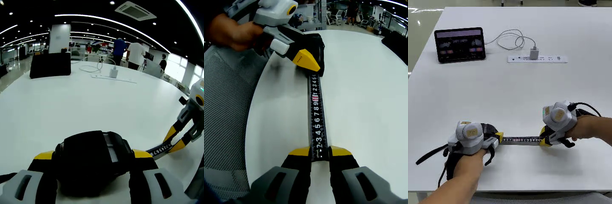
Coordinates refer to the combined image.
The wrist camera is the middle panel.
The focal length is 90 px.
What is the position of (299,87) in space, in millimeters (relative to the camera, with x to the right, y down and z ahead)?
(-14, -31, 188)

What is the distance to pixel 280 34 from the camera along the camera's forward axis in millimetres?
133

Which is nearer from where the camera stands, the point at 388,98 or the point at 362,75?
the point at 388,98

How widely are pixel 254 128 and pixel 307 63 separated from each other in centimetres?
16.3

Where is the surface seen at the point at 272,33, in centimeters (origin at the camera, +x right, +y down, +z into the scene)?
(-6.6, -12.5, 12.4)

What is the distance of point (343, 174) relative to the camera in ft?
0.147

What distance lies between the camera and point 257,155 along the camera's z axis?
0.129m

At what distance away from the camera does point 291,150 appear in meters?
0.127

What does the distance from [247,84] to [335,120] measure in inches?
9.62

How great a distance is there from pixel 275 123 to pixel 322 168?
11.0 centimetres

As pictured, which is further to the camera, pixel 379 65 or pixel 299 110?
pixel 379 65

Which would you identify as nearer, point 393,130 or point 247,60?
point 393,130

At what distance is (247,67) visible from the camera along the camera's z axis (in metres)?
0.220

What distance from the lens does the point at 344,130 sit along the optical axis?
129 mm

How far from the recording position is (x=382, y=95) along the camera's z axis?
0.477 feet

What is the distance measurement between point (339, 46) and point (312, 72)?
18.7cm

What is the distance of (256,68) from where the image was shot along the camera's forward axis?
24.9cm
